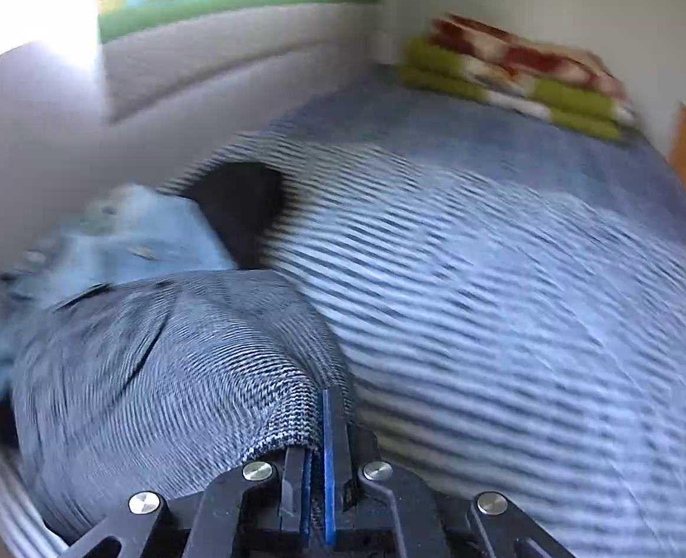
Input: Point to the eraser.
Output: not in the image
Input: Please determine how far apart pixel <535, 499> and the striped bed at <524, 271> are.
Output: 0.323 meters
